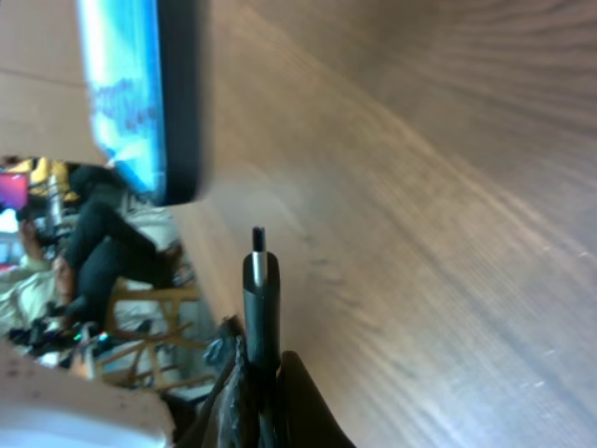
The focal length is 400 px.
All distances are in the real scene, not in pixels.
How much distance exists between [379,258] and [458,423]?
0.473 ft

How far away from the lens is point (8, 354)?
0.957ft

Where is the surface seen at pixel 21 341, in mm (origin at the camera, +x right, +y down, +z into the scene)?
(-1163, 494, 1626)

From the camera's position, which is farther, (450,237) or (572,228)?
(450,237)

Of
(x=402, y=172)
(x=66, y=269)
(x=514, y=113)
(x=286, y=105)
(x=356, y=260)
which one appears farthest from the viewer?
(x=66, y=269)

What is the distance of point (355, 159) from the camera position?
406 millimetres

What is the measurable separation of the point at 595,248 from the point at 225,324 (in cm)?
46.8

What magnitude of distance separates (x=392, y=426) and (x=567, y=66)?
0.308 meters

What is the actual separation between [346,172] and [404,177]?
75mm

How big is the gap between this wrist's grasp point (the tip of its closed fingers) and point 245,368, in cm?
1.6

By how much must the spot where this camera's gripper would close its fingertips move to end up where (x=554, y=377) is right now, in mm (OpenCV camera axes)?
(165, 62, 166)

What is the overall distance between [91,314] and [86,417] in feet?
5.656

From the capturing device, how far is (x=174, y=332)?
8.564ft

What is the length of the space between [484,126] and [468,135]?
13 mm

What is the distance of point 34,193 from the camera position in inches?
106.60

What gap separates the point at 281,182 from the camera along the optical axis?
1.670 ft

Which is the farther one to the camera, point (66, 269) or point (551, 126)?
point (66, 269)

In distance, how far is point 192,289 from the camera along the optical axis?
7.932 ft

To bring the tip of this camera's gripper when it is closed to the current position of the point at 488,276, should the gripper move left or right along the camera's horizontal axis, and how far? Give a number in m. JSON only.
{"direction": "right", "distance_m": 0.141}

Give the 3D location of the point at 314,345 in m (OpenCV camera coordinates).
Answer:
(0.017, 0.135, 0.453)

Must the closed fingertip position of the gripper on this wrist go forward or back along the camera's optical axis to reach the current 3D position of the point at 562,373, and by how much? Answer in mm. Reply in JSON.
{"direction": "forward", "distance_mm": 163}

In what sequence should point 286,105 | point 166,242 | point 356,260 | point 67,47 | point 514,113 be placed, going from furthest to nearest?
point 166,242 → point 67,47 → point 286,105 → point 356,260 → point 514,113

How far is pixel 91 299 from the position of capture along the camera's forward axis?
1820mm

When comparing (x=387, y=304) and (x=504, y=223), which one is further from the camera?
(x=387, y=304)

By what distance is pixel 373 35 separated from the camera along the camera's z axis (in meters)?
0.387

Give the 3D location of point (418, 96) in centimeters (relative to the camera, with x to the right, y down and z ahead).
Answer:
(10.1, -10.8, 34.5)

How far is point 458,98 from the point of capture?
316mm
